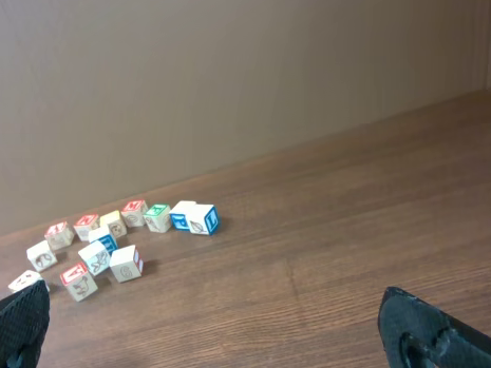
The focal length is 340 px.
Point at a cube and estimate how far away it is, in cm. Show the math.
Position in the image: (127, 263)
Edges: (110, 269), (141, 259)
Size in the image = √((141 − 110)² + (269 − 259)²) = 33 px
Actual size ≈ 3.7 cm
Distance = focal length × actual size ÷ size in the image = 340 × 3.7 ÷ 33 = 38.1 cm
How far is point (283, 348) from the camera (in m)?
0.281
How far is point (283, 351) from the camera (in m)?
0.278
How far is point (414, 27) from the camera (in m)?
0.557
